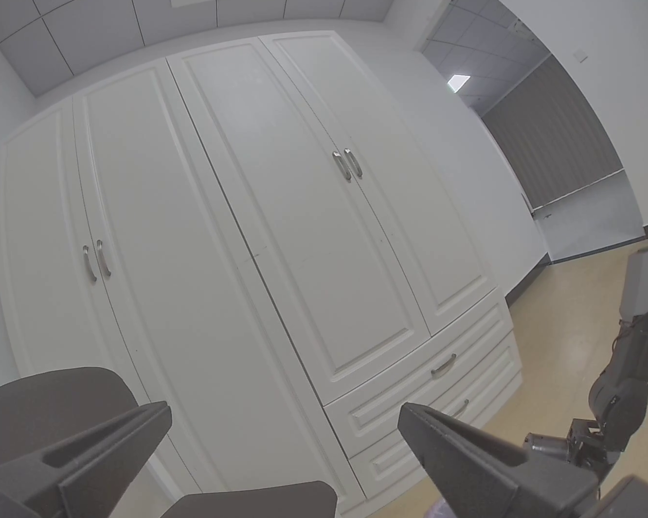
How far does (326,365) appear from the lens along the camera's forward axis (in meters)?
0.633

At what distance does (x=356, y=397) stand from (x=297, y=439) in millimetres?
196

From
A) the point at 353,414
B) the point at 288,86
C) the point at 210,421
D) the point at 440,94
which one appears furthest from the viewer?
the point at 440,94

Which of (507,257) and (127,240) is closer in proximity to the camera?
(127,240)

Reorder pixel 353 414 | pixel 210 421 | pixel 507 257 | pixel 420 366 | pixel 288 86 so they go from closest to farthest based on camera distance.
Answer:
pixel 210 421 < pixel 353 414 < pixel 420 366 < pixel 288 86 < pixel 507 257

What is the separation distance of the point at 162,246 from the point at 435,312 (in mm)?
830

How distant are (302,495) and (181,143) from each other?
3.001 feet

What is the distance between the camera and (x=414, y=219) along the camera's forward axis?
32.85 inches

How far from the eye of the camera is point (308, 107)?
32.58 inches

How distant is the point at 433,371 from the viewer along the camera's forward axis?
718 millimetres

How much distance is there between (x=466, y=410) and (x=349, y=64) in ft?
4.645

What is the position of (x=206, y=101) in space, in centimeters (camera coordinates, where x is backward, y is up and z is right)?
(-72.0, 54.3, -37.3)

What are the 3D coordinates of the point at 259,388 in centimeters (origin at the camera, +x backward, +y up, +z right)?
(-56.7, -32.5, -15.5)

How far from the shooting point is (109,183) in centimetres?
56.4

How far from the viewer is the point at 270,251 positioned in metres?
0.661

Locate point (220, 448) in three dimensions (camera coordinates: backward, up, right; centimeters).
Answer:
(-49.7, -48.1, -24.9)

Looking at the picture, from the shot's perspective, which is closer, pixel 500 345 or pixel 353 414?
pixel 353 414

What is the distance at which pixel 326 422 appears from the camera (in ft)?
1.949

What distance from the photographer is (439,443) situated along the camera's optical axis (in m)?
0.064

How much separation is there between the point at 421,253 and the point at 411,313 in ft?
0.652

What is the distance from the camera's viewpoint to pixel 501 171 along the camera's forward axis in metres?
2.038

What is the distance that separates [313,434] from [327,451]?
7.3 centimetres

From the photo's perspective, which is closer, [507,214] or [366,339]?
[366,339]
